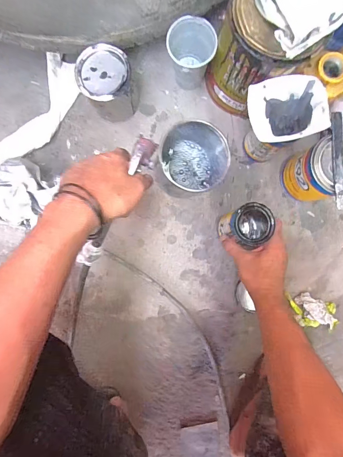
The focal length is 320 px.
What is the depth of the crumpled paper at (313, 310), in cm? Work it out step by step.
Endpoints: (289, 305), (336, 305)
True size ≈ 9.6 cm
Apparent size = 336 - 289 = 47 px
Distance from the camera = focal length · true size / apparent size = 320 · 9.6 / 47 = 65.4 cm
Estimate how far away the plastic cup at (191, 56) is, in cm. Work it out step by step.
Endpoints: (191, 15), (191, 89)
True size ≈ 13.9 cm
Apparent size = 89 - 15 = 74 px
Distance from the camera = focal length · true size / apparent size = 320 · 13.9 / 74 = 60.1 cm
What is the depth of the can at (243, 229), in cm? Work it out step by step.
Endpoints: (217, 225), (275, 225)
True size ≈ 10.4 cm
Apparent size = 275 - 217 = 58 px
Distance from the camera = focal length · true size / apparent size = 320 · 10.4 / 58 = 57.4 cm
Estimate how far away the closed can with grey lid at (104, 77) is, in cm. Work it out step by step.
Endpoints: (105, 43), (105, 119)
True size ≈ 14.5 cm
Apparent size = 119 - 43 = 76 px
Distance from the camera = focal length · true size / apparent size = 320 · 14.5 / 76 = 61.1 cm
